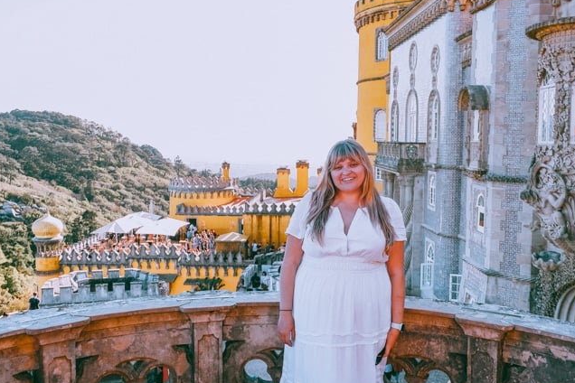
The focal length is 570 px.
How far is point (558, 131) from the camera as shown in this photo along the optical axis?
9.48 m

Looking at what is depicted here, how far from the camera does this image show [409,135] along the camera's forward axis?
2170cm

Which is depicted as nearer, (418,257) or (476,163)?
(476,163)

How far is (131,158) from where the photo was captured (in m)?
80.6

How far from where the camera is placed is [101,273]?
25089mm

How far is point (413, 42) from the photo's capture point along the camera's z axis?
68.3 ft

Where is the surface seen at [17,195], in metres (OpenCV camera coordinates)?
(-26.41, 0.36, 57.00)

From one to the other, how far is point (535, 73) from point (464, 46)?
15.9ft

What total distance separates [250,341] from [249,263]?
22883mm

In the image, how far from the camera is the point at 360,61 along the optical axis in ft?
98.5

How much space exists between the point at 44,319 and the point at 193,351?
0.82m

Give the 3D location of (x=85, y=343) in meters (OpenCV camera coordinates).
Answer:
(-1.09, 0.82, 3.16)

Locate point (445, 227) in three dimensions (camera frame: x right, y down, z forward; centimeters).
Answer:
(482, 109, 1704)

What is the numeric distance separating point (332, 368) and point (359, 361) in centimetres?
17

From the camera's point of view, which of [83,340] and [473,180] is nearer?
[83,340]

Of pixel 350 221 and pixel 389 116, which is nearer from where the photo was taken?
pixel 350 221

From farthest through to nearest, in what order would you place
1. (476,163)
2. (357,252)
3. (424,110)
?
(424,110) > (476,163) > (357,252)

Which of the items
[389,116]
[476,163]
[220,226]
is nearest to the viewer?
[476,163]

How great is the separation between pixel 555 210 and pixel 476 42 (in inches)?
213

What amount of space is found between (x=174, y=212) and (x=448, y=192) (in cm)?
2170

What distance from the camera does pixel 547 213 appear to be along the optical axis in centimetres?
980

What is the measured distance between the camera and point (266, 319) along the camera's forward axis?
134 inches

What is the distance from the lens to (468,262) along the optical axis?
1431cm
